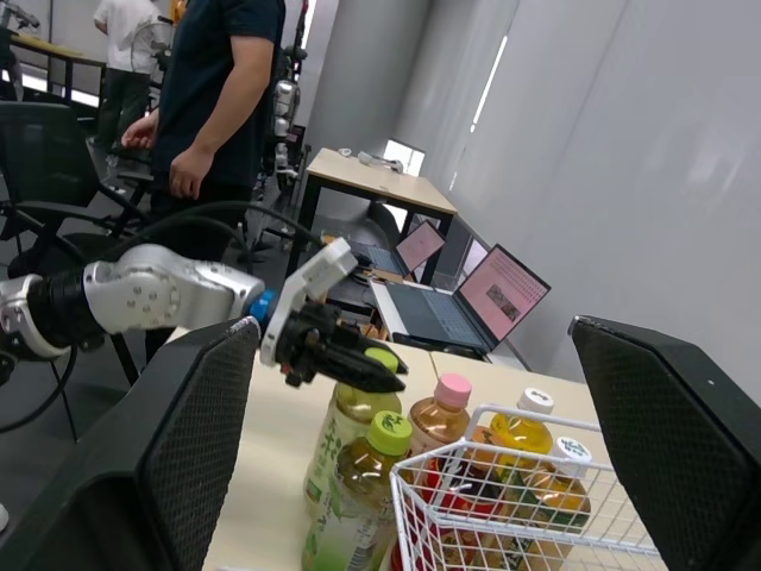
the pink cap @ <453, 387> measured width: 27 mm
distance camera to the pink cap @ <453, 387>: 395 mm
